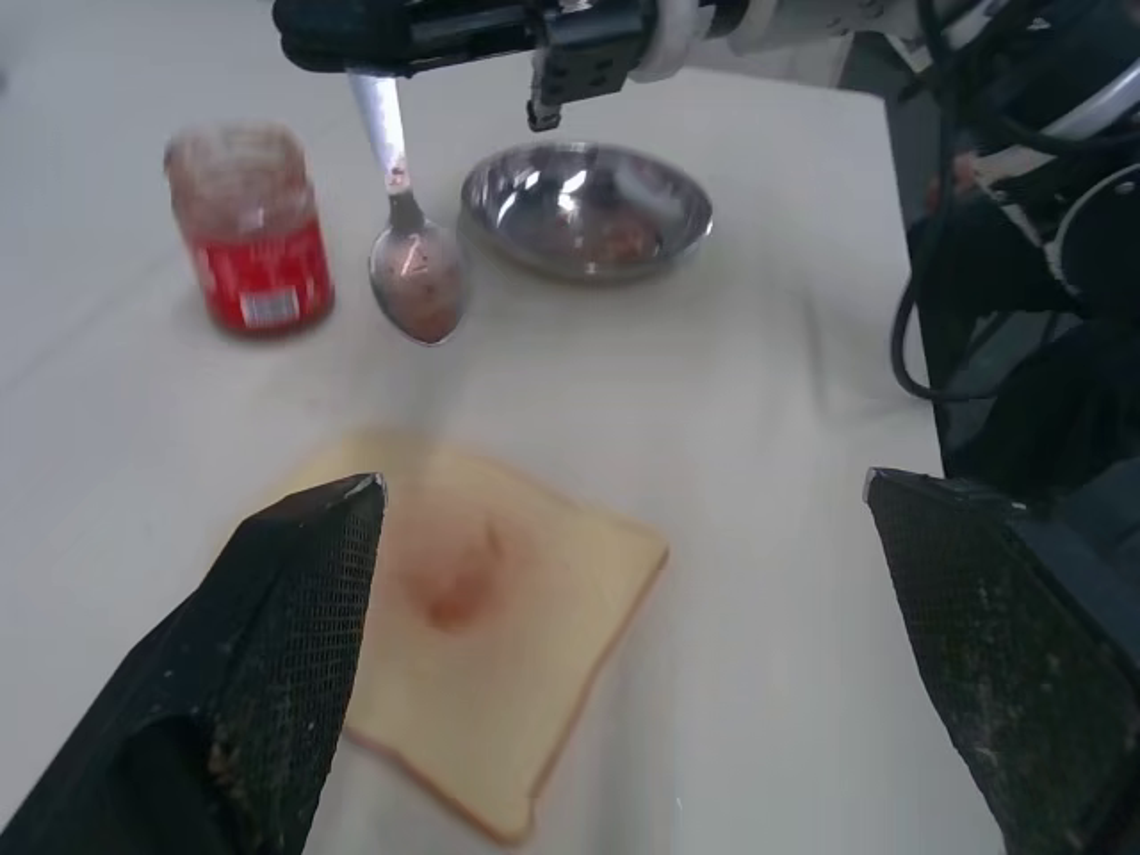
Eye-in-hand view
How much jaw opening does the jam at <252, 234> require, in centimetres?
5.5

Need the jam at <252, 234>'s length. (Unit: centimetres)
8.9

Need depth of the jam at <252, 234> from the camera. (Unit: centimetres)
29.1

